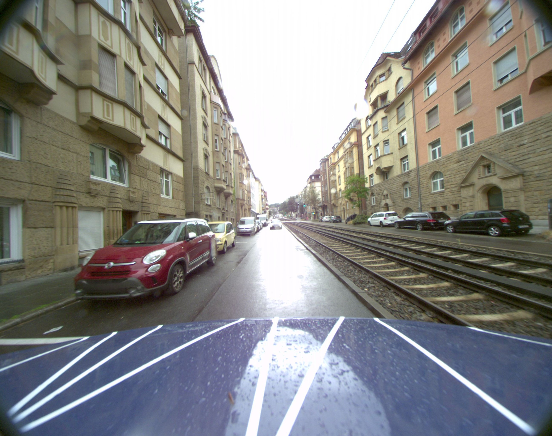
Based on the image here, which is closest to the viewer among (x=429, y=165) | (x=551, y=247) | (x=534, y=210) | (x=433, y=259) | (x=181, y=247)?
(x=181, y=247)

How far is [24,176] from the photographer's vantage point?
528 centimetres

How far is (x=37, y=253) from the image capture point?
5.49 m

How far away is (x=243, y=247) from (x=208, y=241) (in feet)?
17.3

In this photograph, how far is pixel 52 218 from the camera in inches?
232

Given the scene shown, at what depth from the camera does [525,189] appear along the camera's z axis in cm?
1253

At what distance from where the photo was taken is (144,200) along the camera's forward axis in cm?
997

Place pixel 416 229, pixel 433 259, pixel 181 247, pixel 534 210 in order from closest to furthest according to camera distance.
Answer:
pixel 181 247 → pixel 433 259 → pixel 534 210 → pixel 416 229

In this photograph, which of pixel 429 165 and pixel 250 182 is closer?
pixel 429 165

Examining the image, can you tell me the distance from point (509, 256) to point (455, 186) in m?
14.5

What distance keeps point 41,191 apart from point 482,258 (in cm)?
1401

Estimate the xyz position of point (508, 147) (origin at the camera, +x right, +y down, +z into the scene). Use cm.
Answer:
(1585, -500, 1327)

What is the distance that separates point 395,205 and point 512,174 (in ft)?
43.1

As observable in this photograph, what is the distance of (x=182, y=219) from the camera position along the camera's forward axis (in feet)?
45.8

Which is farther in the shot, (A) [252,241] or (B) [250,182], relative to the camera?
(B) [250,182]

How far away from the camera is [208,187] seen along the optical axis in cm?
1998

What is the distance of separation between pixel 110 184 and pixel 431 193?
2606 centimetres

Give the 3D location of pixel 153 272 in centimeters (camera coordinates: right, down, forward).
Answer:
(-233, 98, 364)

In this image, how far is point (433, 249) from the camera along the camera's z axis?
8532 mm

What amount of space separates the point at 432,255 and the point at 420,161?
18258 mm

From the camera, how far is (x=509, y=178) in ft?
42.8

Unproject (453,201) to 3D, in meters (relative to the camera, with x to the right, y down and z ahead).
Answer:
(16.06, -1.74, 17.63)

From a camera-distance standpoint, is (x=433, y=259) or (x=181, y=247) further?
(x=433, y=259)
